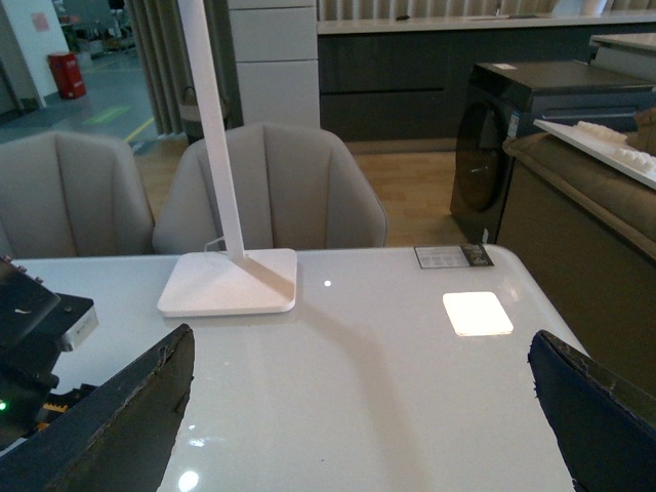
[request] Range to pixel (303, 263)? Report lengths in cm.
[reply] Around 77.2 centimeters.
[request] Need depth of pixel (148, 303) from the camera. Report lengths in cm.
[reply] Around 68.0 centimeters.
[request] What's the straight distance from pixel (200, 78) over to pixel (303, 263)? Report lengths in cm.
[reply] Around 36.1 centimeters.
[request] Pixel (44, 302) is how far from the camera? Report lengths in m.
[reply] Around 0.252 meters.
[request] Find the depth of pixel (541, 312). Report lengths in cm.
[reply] Around 65.0 centimeters.
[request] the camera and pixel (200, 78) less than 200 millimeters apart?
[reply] Nope.
